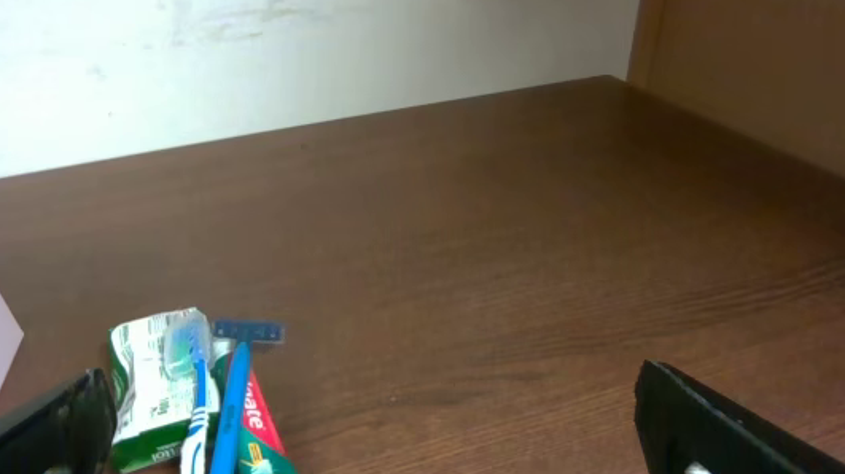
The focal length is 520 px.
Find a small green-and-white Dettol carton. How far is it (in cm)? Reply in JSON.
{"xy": [153, 398], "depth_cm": 26.7}
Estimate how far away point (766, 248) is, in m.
0.38
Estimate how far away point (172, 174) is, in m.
0.55
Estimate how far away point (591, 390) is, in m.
0.29
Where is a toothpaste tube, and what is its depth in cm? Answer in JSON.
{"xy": [277, 471], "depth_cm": 24.5}
